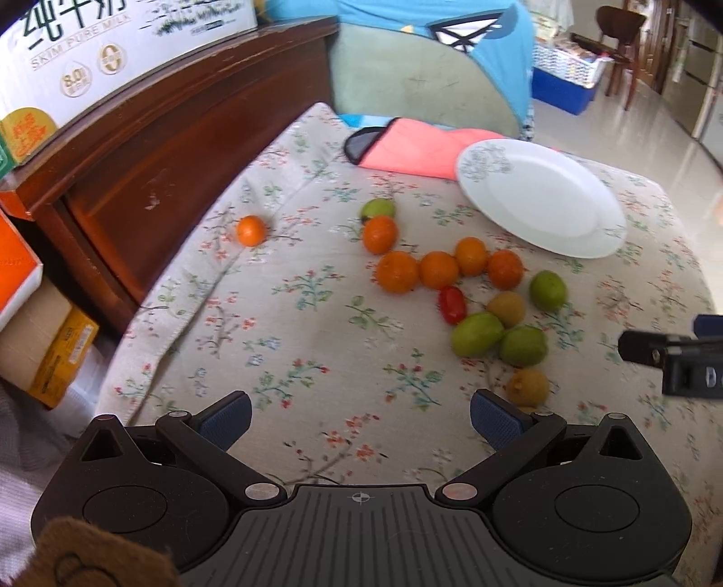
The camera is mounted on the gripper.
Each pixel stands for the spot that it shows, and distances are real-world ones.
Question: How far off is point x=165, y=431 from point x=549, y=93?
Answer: approx. 202.0 centimeters

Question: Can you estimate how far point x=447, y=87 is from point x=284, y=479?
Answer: approx. 53.3 centimeters

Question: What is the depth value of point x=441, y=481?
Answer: approx. 18.0 centimeters

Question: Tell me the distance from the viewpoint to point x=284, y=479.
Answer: approx. 18.5 centimeters

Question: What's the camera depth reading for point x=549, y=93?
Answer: approx. 131.4 centimeters

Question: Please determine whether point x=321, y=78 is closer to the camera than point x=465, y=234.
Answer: no

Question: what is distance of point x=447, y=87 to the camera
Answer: approx. 41.9 centimeters

